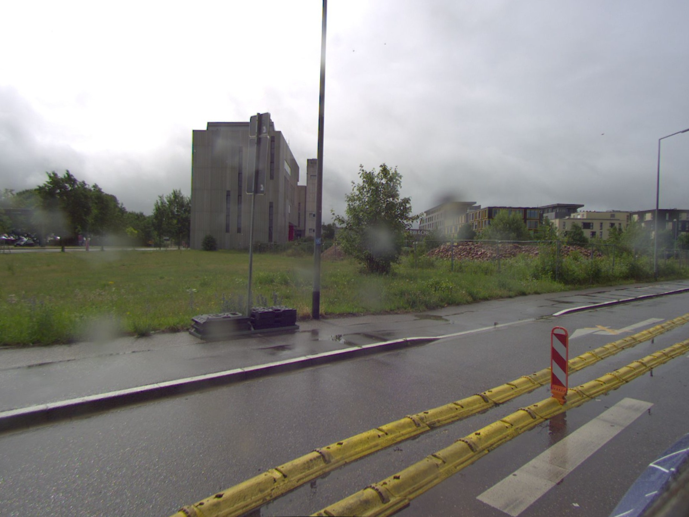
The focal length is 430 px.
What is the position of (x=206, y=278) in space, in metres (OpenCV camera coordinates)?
(-5.80, 0.81, 17.71)

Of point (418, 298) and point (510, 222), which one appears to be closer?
point (418, 298)

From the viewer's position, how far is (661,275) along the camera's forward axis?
2852 cm

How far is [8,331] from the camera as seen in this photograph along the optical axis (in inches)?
226

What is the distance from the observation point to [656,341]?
25.5ft

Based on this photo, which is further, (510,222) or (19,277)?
(510,222)

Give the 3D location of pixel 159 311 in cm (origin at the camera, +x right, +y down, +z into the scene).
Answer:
(-362, 99, 816)

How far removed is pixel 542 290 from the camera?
52.2 ft

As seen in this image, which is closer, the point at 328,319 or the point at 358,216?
the point at 328,319

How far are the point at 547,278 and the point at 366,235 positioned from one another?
772 cm

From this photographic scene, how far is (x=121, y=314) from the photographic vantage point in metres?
7.54

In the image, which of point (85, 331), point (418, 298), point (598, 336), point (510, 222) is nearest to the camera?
point (85, 331)

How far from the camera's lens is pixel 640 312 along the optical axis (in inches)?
460

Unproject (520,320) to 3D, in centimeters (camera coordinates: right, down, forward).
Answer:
(398, 136, 996)

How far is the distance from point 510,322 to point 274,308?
213 inches

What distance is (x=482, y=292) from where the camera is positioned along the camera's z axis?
13.7 m

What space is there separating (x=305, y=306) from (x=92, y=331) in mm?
3874

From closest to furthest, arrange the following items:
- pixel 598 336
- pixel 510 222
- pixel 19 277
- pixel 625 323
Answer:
pixel 598 336 → pixel 625 323 → pixel 19 277 → pixel 510 222

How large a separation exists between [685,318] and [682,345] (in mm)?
4144

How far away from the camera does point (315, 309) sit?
8.64 meters

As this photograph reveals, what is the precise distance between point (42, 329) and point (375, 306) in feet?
21.9

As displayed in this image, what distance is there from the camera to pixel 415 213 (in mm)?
20509

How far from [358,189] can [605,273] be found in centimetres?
1283
